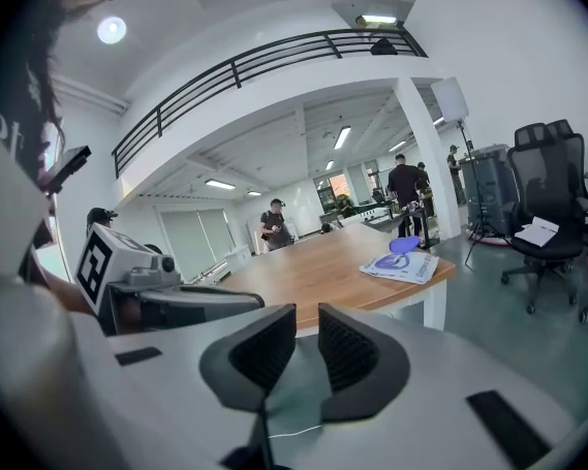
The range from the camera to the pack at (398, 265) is 0.38 m.
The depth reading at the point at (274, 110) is 1.70 m.
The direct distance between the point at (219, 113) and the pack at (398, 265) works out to 2.50 m.
